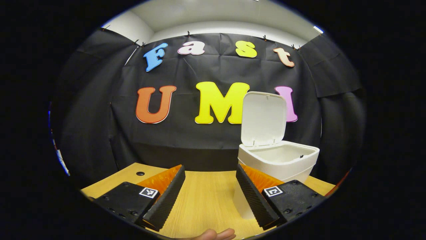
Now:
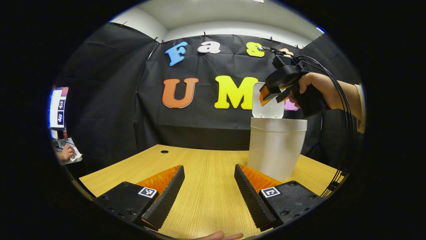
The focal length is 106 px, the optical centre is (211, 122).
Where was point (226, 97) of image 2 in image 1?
[209, 109]
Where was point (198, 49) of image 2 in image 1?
[178, 51]
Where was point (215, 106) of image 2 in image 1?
[196, 120]
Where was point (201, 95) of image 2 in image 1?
[179, 107]
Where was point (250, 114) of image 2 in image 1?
[239, 130]
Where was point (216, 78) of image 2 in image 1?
[197, 85]
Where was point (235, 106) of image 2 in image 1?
[220, 120]
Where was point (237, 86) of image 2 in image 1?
[223, 95]
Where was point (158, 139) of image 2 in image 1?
[136, 158]
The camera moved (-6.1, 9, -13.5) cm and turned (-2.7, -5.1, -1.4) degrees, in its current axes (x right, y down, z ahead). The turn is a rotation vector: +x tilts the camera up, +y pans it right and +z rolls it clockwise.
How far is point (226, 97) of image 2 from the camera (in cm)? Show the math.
Match in image 1: (209, 109)
Lens distortion: too large to triangulate
Depth ≈ 73.9 cm
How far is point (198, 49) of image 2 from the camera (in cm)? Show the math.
Match in image 1: (178, 51)
Lens distortion: too large to triangulate
Depth ≈ 74.9 cm
